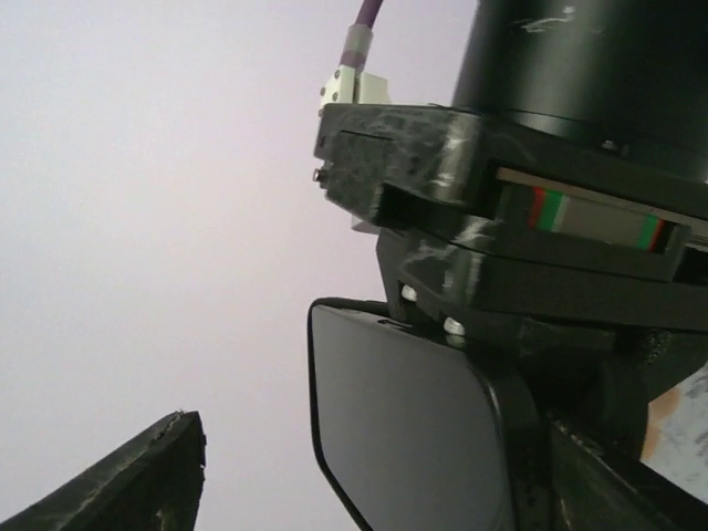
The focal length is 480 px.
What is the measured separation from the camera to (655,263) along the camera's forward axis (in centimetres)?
8.5

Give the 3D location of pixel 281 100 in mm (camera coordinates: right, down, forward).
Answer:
(-61, -140, 403)

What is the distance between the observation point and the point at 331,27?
1.287 feet

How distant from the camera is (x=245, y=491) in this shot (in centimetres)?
45.2

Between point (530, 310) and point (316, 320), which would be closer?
point (530, 310)

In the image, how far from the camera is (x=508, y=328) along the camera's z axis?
0.083m

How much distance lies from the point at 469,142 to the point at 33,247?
484 mm

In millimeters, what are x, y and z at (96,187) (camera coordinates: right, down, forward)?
(-230, -70, 425)

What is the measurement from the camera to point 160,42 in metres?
0.404

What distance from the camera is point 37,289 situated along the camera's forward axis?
0.442 m

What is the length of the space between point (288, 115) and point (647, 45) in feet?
1.154

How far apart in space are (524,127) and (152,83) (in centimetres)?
41.7

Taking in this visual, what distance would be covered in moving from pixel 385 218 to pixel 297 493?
430mm

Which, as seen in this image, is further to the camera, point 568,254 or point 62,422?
point 62,422

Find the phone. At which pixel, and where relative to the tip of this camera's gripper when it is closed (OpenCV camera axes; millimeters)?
(405, 430), offset (10, 5, 20)

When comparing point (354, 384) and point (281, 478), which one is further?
point (281, 478)

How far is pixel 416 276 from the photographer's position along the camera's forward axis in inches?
3.19

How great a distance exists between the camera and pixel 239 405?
44.0 centimetres
